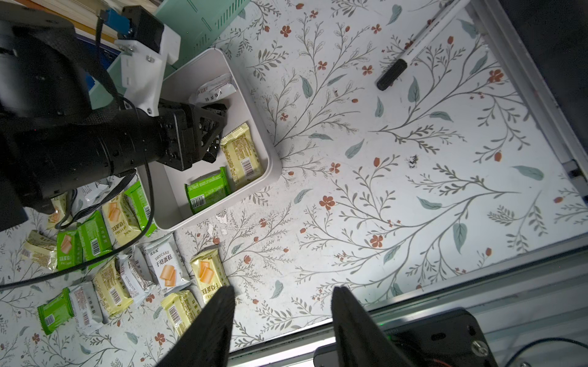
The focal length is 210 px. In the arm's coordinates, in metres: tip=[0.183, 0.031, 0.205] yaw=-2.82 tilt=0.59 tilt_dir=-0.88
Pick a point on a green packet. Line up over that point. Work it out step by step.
Green packet: at (206, 190)
Spot straight below the gripper: (319, 230)
Error right in the picture: about -0.167 m
Error up in the picture: about 0.052 m
Picture right, in the arm's axes = (cos(yaw), sin(yaw)) = (cos(-2.82), sin(-2.82)) = (-0.949, -0.316)
Picture up, in the arm's axes = (-sin(yaw), cos(yaw)) = (0.316, -0.949)
Move = error right * picture right + error up * picture up = -0.167 * (-0.949, -0.316) + 0.052 * (0.316, -0.949) = (0.175, 0.003) m
Target = tip + move = (0.183, 0.031) + (0.175, 0.003) = (0.358, 0.034) m
Distance to move = sqrt(0.175^2 + 0.003^2) = 0.175 m
Lined up already (within 0.02 m)? 0.175 >= 0.02, so no
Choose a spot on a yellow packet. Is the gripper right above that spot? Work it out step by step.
Yellow packet: at (241, 155)
Spot straight below the gripper: (319, 230)
Error right in the picture: about -0.111 m
Error up in the picture: about 0.099 m
Picture right, in the arm's axes = (cos(yaw), sin(yaw)) = (cos(-2.82), sin(-2.82)) = (-0.949, -0.316)
Picture up, in the arm's axes = (-sin(yaw), cos(yaw)) = (0.316, -0.949)
Move = error right * picture right + error up * picture up = -0.111 * (-0.949, -0.316) + 0.099 * (0.316, -0.949) = (0.137, -0.059) m
Target = tip + move = (0.183, 0.031) + (0.137, -0.059) = (0.320, -0.028) m
Distance to move = sqrt(0.137^2 + (-0.059)^2) = 0.149 m
Lined up (within 0.02 m)? 0.149 >= 0.02, so no
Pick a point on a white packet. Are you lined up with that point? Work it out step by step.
White packet: at (214, 90)
Spot straight below the gripper: (319, 230)
Error right in the picture: about -0.151 m
Error up in the picture: about 0.189 m
Picture right, in the arm's axes = (cos(yaw), sin(yaw)) = (cos(-2.82), sin(-2.82)) = (-0.949, -0.316)
Picture up, in the arm's axes = (-sin(yaw), cos(yaw)) = (0.316, -0.949)
Move = error right * picture right + error up * picture up = -0.151 * (-0.949, -0.316) + 0.189 * (0.316, -0.949) = (0.203, -0.132) m
Target = tip + move = (0.183, 0.031) + (0.203, -0.132) = (0.386, -0.101) m
Distance to move = sqrt(0.203^2 + (-0.132)^2) = 0.242 m
Lined up (within 0.02 m)? 0.242 >= 0.02, so no
